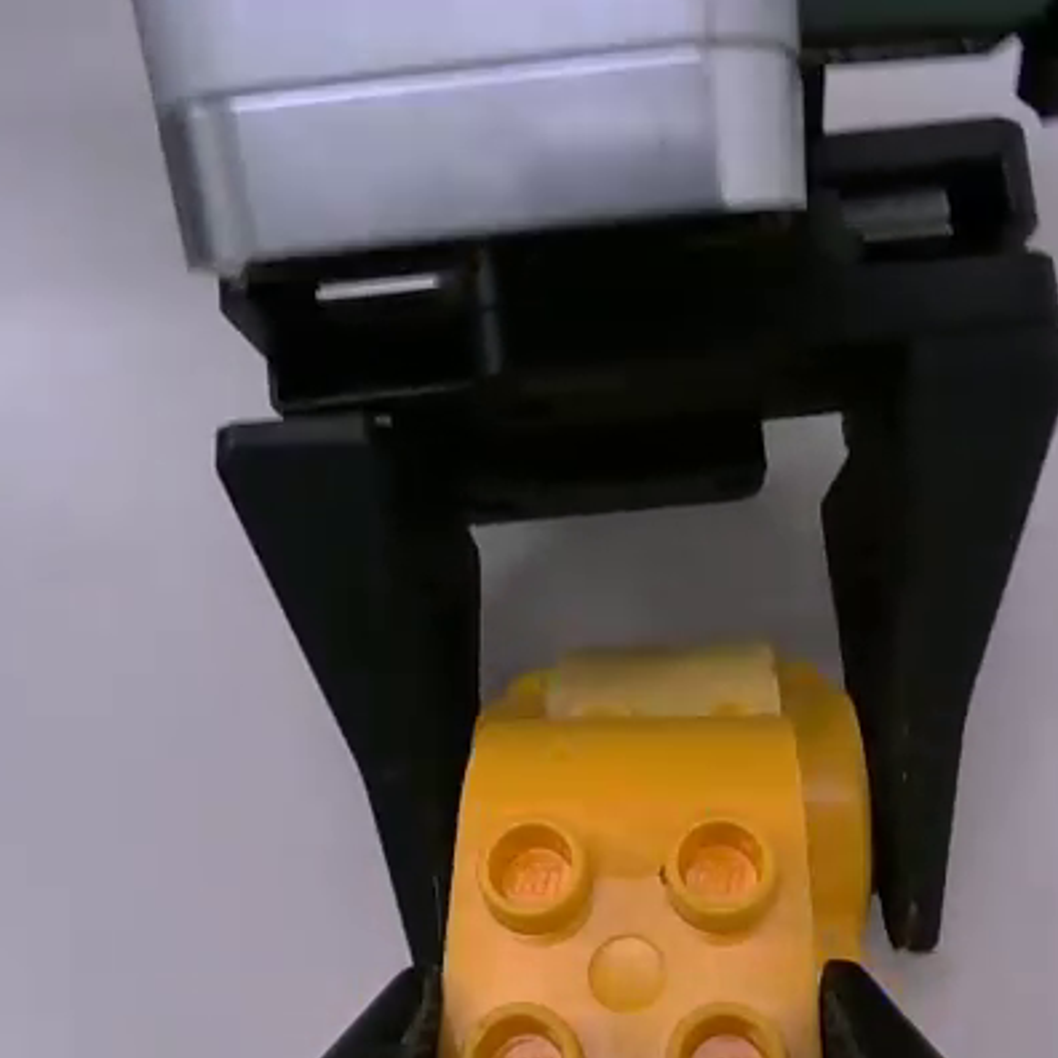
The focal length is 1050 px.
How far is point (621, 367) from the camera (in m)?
0.12
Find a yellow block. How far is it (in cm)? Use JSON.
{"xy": [663, 858], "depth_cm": 9.5}
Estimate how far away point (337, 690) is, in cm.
13.2
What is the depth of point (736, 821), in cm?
9.2
